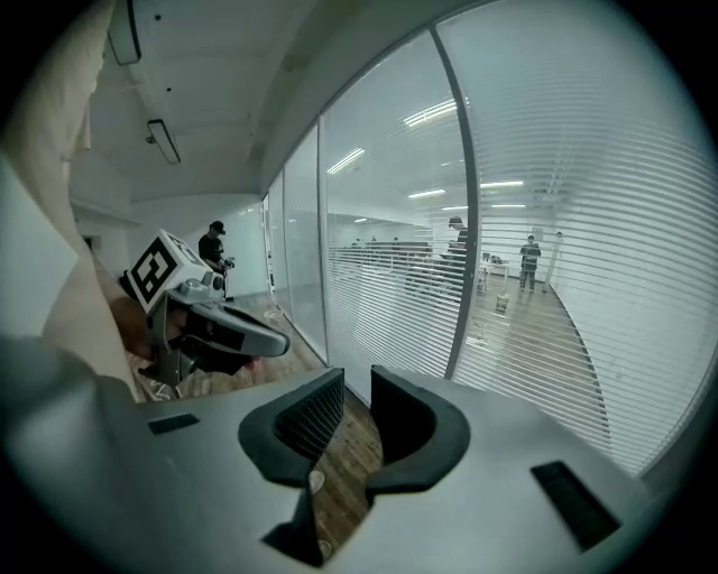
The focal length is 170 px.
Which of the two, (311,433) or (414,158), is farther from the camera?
(414,158)

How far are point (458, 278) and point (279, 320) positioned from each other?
106.49 inches

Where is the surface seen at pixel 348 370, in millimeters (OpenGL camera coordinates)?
(-72, -728, -1327)

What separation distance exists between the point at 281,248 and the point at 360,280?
187.0 cm

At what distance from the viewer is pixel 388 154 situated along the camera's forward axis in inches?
26.55

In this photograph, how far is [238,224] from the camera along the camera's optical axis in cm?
288.7

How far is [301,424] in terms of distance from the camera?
6.4 cm

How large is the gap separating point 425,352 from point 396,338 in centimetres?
17.8

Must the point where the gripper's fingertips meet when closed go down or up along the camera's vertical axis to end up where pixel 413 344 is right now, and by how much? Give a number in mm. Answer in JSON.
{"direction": "down", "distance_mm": 241}

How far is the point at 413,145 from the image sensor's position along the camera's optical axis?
57.0 cm

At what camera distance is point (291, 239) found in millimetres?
1918

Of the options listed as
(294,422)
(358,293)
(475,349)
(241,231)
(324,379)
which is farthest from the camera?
(241,231)

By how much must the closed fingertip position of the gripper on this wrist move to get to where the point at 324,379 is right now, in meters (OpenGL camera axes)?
(-0.013, -0.005, 0.013)

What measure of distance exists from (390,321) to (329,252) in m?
0.695

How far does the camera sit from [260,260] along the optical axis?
3.299 meters

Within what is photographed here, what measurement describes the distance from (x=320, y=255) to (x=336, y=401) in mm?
1295

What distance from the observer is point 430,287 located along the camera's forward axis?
2.169ft

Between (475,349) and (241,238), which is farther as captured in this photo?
(241,238)

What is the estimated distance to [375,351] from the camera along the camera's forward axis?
3.318 feet

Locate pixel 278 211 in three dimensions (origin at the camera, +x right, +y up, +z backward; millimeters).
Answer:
(-1158, 1080, -2262)

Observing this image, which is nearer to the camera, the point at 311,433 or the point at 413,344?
the point at 311,433

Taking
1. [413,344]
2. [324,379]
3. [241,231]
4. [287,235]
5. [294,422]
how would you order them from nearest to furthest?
[294,422], [324,379], [413,344], [287,235], [241,231]

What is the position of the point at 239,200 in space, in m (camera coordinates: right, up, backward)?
(-2.340, 1.677, -2.767)

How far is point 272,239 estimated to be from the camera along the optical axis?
9.289ft

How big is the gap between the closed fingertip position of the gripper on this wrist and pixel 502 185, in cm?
63.1

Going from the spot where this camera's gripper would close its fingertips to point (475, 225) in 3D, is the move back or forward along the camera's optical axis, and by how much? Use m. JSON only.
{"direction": "forward", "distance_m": 0.362}

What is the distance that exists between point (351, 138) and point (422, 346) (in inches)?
48.25
